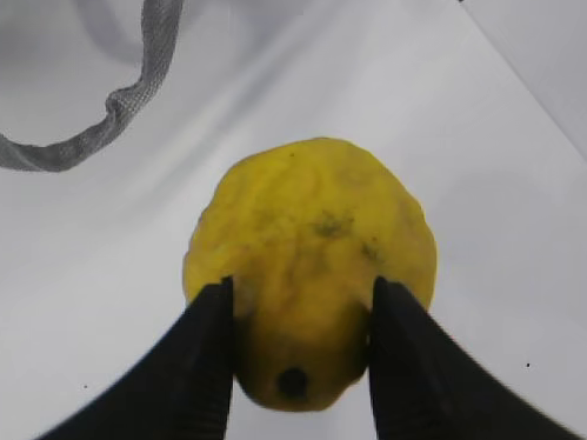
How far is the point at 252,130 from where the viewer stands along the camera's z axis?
1.273 ft

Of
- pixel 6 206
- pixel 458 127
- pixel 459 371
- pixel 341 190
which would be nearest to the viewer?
pixel 459 371

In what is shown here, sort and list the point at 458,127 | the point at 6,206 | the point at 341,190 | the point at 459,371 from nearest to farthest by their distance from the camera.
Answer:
the point at 459,371
the point at 341,190
the point at 6,206
the point at 458,127

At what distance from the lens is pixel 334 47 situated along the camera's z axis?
418mm

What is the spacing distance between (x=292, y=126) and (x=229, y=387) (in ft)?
0.99

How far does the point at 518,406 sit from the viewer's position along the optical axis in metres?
0.08

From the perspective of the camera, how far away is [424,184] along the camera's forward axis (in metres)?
0.44

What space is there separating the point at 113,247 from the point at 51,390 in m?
0.09

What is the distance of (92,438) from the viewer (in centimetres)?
7.0

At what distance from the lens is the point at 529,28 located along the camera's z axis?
434 millimetres

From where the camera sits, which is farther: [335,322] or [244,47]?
[244,47]

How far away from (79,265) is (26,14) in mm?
149

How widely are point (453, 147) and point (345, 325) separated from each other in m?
0.37

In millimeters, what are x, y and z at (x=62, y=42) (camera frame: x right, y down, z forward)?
(-137, -105, 345)

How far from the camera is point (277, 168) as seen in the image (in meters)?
0.14

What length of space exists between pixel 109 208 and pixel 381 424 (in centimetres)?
27.3

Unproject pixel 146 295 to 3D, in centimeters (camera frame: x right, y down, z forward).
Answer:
(-8.9, 4.6, 35.3)

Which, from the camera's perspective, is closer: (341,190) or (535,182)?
(341,190)

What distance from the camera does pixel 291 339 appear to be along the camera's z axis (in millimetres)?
110

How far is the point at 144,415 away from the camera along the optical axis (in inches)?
2.93

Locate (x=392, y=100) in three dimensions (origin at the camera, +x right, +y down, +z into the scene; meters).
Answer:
(0.075, -0.091, 0.434)

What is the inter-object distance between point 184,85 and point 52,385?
19.4cm

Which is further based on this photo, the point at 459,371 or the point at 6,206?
the point at 6,206
